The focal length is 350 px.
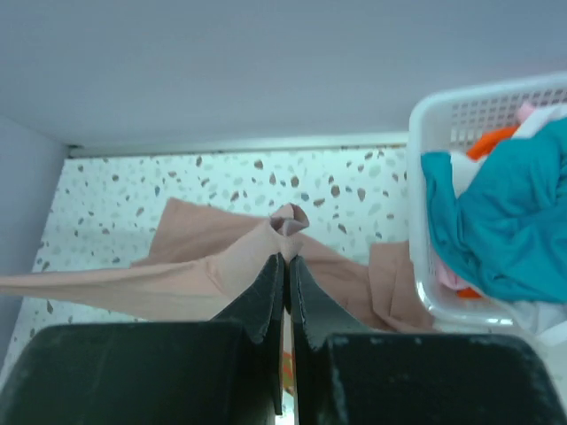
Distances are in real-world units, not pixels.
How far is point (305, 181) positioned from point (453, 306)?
0.967 ft

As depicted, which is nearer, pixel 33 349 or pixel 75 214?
pixel 33 349

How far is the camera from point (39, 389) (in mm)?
30

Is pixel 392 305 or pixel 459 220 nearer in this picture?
pixel 459 220

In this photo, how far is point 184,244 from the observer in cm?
61.6

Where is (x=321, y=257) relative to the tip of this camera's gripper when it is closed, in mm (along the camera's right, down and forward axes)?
(47, 41, 372)

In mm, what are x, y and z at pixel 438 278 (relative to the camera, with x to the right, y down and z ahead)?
(167, 69, 393)

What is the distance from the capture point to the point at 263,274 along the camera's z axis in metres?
0.116

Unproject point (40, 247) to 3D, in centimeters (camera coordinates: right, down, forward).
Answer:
(-54.5, 6.4, 75.0)

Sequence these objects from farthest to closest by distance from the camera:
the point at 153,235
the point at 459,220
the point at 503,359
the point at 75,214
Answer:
the point at 75,214 → the point at 153,235 → the point at 459,220 → the point at 503,359

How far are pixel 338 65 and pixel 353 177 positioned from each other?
0.581 ft

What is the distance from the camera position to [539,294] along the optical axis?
32.1 cm

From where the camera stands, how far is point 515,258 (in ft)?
1.106

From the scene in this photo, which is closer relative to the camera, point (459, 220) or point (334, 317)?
point (334, 317)

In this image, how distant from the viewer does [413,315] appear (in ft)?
1.493

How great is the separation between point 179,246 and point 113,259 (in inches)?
6.00

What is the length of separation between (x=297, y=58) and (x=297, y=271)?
36.0cm

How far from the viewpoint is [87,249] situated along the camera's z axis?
698 millimetres

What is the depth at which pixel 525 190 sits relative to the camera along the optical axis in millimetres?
363

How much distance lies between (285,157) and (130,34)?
280 mm

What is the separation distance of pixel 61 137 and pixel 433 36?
782mm

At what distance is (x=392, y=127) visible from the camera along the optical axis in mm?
523

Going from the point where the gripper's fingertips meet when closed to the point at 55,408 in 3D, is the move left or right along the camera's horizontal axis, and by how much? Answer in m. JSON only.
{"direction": "left", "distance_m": 0.018}

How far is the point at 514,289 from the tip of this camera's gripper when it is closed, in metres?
0.288

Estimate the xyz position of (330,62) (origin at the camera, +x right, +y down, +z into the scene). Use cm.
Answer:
(4.8, -18.4, 41.1)

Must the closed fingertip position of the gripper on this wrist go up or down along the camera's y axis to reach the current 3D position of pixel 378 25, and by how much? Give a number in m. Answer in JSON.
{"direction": "up", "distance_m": 0.212}

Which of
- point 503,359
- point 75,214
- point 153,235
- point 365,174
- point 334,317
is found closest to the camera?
point 503,359
